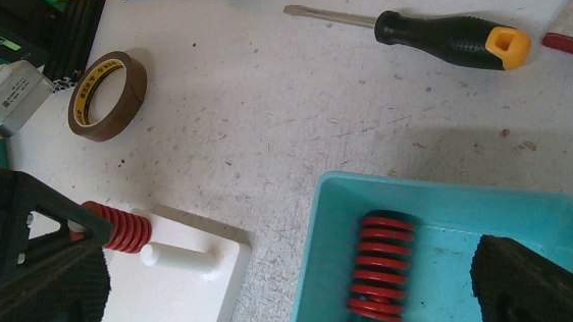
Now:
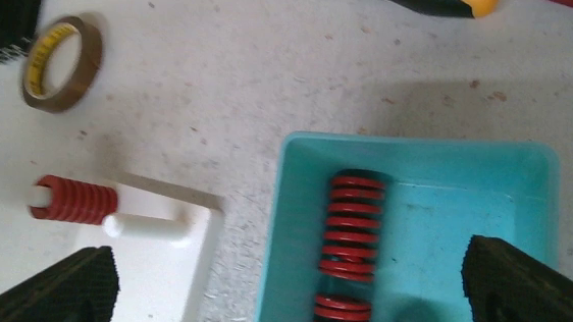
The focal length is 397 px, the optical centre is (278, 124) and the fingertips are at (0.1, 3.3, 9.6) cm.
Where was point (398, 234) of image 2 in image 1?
[427, 277]
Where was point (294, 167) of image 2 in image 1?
[327, 205]
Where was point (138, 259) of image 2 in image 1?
[168, 289]
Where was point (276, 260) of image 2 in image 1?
[307, 295]
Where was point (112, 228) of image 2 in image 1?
[148, 257]
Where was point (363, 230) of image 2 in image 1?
[392, 271]
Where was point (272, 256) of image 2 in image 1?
[303, 291]
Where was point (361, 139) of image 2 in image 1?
[392, 181]
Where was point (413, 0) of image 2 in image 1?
[445, 51]
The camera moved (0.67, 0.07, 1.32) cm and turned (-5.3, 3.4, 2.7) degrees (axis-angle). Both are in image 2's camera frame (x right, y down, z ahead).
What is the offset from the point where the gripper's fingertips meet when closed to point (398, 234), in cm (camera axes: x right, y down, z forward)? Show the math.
Match in image 1: (427, 277)
Lens distortion: small
Without the rotation = (427, 277) rotated by (5.3, -3.4, -2.7) degrees = (403, 227)
Disparity in y = 227 - 234 = -7 px, too small to triangulate
Estimated depth ≈ 21.7 cm
Right of the camera = (x - centre x) * depth / focal length = (398 - 278) * 21.7 / 397 = 6.6 cm
Down from the camera = (y - centre y) * depth / focal length = (234 - 124) * 21.7 / 397 = 6.0 cm
From the fingertips = (right, down, depth) - fingertips = (6.6, 6.0, 21.7) - (0.1, 3.3, 9.6) = (6.5, 2.7, 12.1) cm
Between the fingers? no
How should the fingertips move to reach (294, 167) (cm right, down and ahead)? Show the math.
Match in image 1: (327, 205)
Lens distortion: small
Without the rotation = (327, 205) rotated by (5.3, -3.4, -2.7) degrees = (306, 165)
Disparity in x = 306 - 294 = 12 px
Pixels from centre = 306 - 278 = 28 px
Depth = (focal length * move right - pixels from centre * move ahead) / disparity = (397 * 0.67 - 28 * 1.32) / 12 = (265.99 - 36.96) / 12 = 229.03 / 12 = 19.1 cm
Right of the camera = (x - centre x) * depth / focal length = (294 - 278) * 19.1 / 397 = 0.8 cm
Down from the camera = (y - centre y) * depth / focal length = (167 - 124) * 19.1 / 397 = 2.1 cm
From the fingertips = (right, down, depth) - fingertips = (0.8, 2.1, 19.1) - (0.1, 3.3, 9.6) = (0.7, -1.2, 9.5) cm
Between the fingers? no
